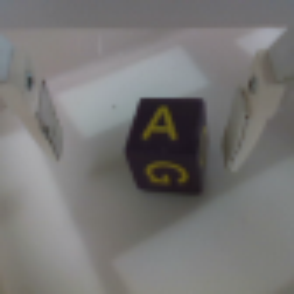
Prompt: After the wrist spins the camera 180 degrees about its viewing axis, where does the tray at (71, 229) appear, right or left?
Response: right

Prompt: Would panning the wrist camera slightly right bring the tray at (71, 229) nearer the image centre?
Response: no

